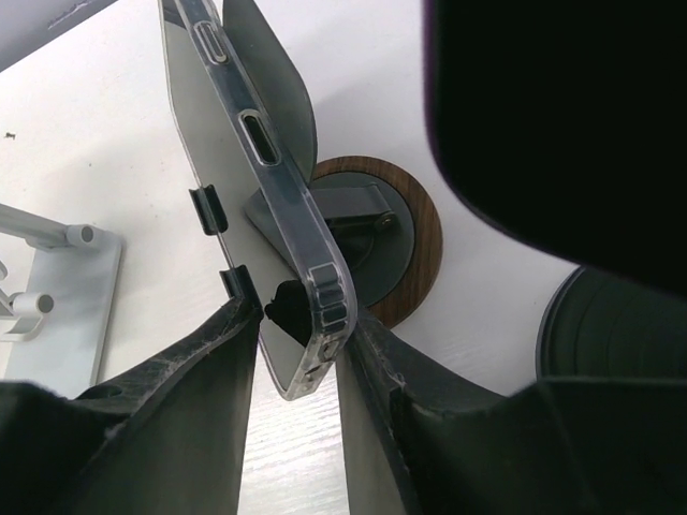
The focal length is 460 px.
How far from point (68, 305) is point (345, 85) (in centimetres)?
20.6

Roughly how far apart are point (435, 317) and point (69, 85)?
1.025 feet

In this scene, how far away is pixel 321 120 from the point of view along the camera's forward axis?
259 mm

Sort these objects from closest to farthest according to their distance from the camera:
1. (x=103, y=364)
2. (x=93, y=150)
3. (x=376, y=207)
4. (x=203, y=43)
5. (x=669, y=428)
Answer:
(x=669, y=428)
(x=203, y=43)
(x=376, y=207)
(x=103, y=364)
(x=93, y=150)

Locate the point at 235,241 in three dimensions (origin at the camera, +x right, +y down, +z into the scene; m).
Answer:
(-0.040, -0.006, 0.166)

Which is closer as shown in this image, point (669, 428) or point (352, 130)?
point (669, 428)

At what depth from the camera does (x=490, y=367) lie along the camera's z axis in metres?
0.201

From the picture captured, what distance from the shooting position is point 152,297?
25.3 centimetres

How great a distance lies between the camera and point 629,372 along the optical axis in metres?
0.175

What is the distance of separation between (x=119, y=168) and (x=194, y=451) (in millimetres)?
261

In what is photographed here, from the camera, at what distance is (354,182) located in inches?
9.04

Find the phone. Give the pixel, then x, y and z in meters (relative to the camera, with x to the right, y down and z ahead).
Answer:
(269, 182), at (-0.018, -0.018, 0.110)

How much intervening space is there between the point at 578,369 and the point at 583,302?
2.6 cm

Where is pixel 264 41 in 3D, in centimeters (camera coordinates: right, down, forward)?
(-2.1, -5.8, 12.1)

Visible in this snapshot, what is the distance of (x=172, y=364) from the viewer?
8.7 centimetres

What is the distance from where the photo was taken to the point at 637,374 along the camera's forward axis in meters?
0.174

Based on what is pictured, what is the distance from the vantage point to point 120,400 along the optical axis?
65 millimetres

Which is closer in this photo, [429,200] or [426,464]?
[426,464]
